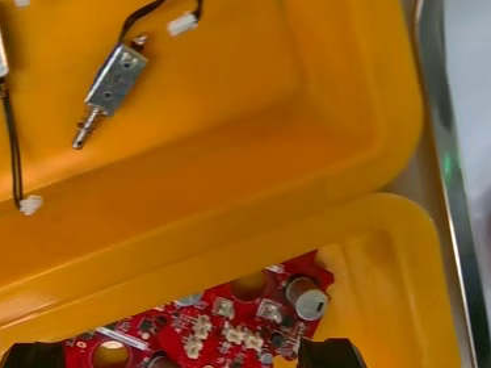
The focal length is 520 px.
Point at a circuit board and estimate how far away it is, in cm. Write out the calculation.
Pixel: (230, 331)
Edges: (170, 357), (327, 299)
Apparent size = √((327 − 170)² + (357 − 299)²) = 167 px
Real size ≈ 8.3 cm
Depth = focal length × real size / apparent size = 520 × 8.3 / 167 = 25.8 cm
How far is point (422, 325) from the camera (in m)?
0.20
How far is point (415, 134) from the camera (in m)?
0.18
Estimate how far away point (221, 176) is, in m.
0.20
